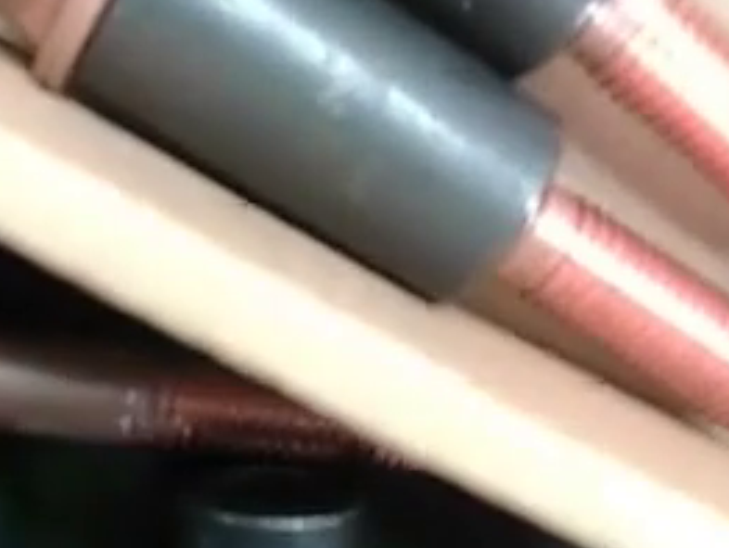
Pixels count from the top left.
**Question:** please estimate depth for the surface at <207, 1>
Use centimeters. A rough figure will do. Say it as you would aloud.
**Answer:** nine centimetres

**Question:** please estimate depth for the surface at <591, 232>
Use centimeters. A rough figure will do. Say it as you would aloud.
**Answer:** ten centimetres

**Question:** please estimate depth for the surface at <596, 115>
Use centimeters. A rough figure will do. Say it as you would aloud.
**Answer:** eleven centimetres

**Question:** please estimate depth for the surface at <452, 190>
Use centimeters. A rough figure will do. Say it as you would aloud.
**Answer:** nine centimetres

**Question:** please estimate depth for the surface at <76, 438>
Use centimeters. A rough figure will do. Say it as you would aloud.
**Answer:** eleven centimetres

